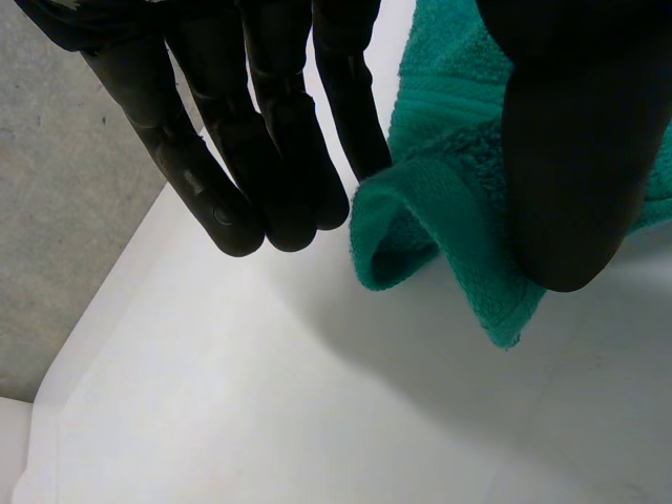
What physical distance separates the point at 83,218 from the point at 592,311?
1.836 ft

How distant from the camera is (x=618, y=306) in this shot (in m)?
0.113

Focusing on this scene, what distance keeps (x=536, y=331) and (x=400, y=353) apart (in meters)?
0.051

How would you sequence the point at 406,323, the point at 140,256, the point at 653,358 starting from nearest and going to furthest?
the point at 653,358 < the point at 406,323 < the point at 140,256

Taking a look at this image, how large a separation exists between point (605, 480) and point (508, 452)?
0.078ft

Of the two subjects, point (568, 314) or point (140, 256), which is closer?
point (568, 314)

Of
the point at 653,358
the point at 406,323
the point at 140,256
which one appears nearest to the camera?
the point at 653,358

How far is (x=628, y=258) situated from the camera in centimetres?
11.7

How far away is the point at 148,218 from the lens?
0.524 meters

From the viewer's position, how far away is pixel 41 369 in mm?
528

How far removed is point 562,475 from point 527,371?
28 millimetres

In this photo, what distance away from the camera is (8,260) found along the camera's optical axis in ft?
1.578

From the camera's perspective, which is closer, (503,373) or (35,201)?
(503,373)

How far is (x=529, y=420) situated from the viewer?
0.376 feet

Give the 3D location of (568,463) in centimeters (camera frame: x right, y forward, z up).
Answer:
(5.9, 10.3, -5.3)

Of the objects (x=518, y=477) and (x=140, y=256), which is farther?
(x=140, y=256)

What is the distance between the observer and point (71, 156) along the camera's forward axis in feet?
1.602

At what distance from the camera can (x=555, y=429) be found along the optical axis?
0.109 metres

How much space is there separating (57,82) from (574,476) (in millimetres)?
576

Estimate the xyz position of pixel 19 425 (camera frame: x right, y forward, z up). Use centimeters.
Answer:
(-36.5, 47.0, -19.6)

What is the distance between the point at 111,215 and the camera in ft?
1.738

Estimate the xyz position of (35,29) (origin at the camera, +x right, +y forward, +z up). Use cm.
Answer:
(-32.3, 43.8, 24.1)
